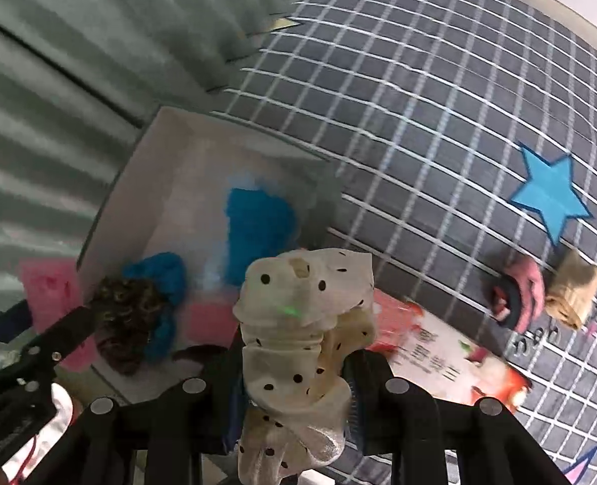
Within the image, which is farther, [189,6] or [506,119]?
[189,6]

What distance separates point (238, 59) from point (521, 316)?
1.198m

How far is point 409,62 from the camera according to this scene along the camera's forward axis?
1.087 feet

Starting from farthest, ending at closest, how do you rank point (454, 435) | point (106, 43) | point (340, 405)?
point (106, 43) → point (340, 405) → point (454, 435)

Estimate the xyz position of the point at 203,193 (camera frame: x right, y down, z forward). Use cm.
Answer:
(-11.4, -5.9, 35.6)

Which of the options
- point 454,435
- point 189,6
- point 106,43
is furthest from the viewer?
point 189,6

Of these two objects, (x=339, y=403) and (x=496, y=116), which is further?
(x=496, y=116)

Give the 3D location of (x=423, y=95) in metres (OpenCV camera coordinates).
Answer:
(0.150, -0.177, 0.323)

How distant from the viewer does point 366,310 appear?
0.104 m

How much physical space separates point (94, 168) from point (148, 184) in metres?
0.586

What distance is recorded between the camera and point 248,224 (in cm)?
24.9

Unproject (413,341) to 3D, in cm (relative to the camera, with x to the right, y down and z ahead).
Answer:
(9.3, 8.0, 23.0)

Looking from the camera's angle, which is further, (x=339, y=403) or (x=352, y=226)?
(x=352, y=226)

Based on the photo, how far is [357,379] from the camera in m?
0.086

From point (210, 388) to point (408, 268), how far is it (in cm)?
26.2

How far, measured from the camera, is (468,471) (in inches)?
2.13

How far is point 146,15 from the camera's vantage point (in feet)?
1.917

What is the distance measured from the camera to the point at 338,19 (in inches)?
14.22

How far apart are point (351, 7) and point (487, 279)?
1.352 ft

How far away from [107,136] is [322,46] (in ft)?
2.241

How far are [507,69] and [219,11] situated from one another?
2.947 feet

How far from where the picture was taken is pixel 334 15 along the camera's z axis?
0.364 metres

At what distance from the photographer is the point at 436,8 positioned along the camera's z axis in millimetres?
333
